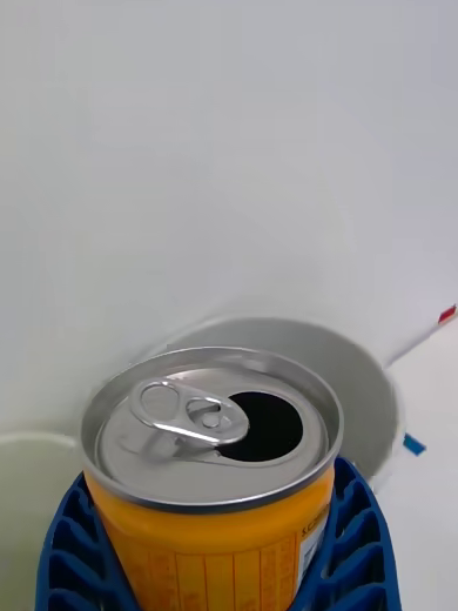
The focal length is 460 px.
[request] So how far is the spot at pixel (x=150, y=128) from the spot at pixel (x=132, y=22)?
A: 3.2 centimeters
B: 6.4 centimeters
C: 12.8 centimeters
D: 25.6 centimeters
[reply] B
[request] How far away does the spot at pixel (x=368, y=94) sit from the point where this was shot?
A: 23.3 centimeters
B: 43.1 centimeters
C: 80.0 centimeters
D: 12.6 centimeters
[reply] B
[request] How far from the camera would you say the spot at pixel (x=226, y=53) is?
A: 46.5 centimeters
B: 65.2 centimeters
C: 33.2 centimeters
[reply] C
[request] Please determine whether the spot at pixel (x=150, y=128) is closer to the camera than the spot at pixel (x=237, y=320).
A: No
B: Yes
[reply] B
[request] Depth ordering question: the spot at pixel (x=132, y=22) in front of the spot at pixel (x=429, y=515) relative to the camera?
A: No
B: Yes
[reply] B
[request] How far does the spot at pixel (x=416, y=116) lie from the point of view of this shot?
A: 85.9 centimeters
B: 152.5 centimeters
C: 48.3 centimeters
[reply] C
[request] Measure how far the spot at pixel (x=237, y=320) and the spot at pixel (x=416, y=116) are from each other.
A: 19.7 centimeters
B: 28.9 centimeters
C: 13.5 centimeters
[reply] B
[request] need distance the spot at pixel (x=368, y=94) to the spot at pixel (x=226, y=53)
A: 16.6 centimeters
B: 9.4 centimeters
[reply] A
